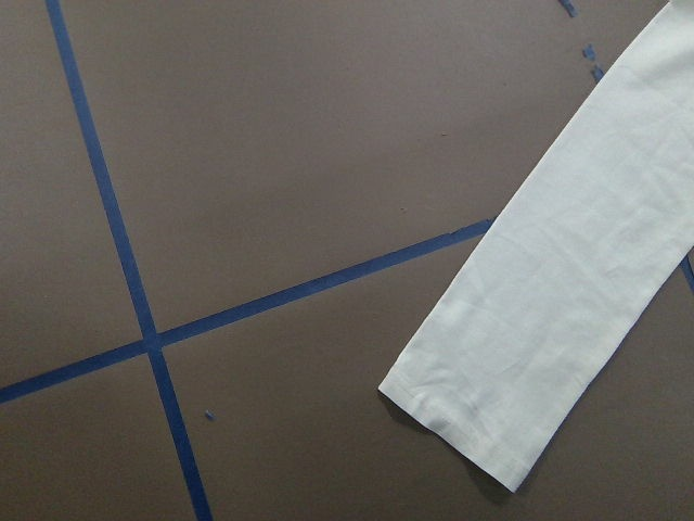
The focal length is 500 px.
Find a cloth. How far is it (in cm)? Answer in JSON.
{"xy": [593, 232], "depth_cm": 38.6}
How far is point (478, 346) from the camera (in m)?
0.367
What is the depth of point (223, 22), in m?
0.400
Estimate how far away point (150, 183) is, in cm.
37.4
